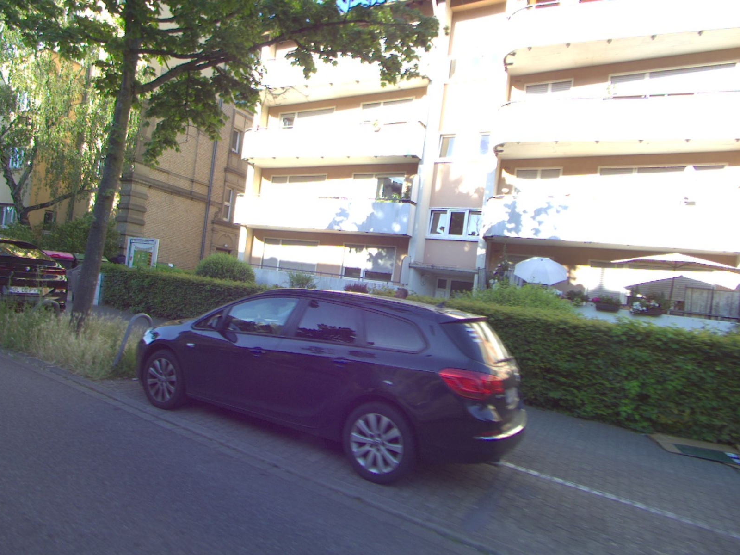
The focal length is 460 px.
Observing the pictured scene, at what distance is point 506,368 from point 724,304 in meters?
11.1

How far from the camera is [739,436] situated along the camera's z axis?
6406mm

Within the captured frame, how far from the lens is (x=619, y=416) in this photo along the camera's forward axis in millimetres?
7195

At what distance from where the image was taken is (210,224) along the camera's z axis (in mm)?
24768

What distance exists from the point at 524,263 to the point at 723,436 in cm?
754

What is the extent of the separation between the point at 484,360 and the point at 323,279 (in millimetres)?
13678

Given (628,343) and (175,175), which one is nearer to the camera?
(628,343)

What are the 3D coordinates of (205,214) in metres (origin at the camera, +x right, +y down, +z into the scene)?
(-9.04, -3.33, 24.65)

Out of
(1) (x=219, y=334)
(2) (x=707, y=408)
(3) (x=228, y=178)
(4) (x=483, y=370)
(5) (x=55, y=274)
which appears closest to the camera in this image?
(4) (x=483, y=370)

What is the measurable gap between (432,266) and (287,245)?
7031mm

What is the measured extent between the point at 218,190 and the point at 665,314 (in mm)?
21210

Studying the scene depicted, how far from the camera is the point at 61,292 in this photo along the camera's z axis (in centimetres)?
868

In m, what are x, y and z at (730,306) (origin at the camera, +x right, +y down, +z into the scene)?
(8.92, 0.70, 11.88)

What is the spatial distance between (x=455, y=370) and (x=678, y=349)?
4810 mm

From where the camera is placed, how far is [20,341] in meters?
6.49

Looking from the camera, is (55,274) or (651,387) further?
(55,274)

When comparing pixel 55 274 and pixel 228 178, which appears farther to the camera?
pixel 228 178

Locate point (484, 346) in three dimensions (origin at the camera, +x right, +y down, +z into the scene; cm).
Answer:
(96, 56, 390)

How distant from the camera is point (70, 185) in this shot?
18824mm

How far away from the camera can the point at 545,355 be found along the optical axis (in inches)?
295

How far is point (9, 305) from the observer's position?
725cm

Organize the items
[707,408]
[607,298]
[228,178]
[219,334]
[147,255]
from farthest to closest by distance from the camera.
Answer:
[228,178] > [147,255] > [607,298] > [707,408] > [219,334]

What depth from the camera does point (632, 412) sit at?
695cm
